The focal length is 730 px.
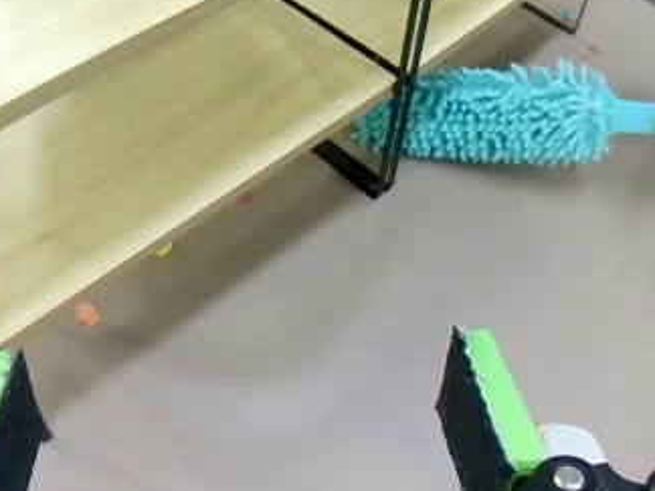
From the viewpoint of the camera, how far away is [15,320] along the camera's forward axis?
1.501 ft

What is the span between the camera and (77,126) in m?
0.561

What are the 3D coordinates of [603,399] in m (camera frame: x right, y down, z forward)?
(0.256, 0.144, 0.639)

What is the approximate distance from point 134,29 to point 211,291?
0.348m

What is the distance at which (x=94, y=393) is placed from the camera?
23.65 inches

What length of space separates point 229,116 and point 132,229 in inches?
5.19

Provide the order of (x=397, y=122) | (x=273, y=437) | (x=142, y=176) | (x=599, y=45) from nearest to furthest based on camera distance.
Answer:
(x=142, y=176) → (x=273, y=437) → (x=397, y=122) → (x=599, y=45)

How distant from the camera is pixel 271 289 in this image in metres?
0.678

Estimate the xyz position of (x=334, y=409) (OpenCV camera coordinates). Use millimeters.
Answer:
(8, 140, 617)

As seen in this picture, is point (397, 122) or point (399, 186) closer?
point (397, 122)

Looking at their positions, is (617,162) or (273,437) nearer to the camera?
(273,437)

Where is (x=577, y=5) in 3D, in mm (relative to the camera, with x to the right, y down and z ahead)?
(367, -336, 978)

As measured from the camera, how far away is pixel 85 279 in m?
0.482

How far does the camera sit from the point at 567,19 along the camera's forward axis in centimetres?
95.7

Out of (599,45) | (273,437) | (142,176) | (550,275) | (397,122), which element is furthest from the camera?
(599,45)

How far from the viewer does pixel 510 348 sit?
0.664 metres

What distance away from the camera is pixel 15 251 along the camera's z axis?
1.599 feet

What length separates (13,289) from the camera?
47.0cm

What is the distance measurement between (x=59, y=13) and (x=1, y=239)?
0.199 metres

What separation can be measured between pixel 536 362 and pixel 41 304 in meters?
0.434

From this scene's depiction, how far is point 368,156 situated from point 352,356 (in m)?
0.236

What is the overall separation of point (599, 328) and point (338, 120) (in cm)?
32.9

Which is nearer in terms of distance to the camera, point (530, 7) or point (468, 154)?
point (468, 154)
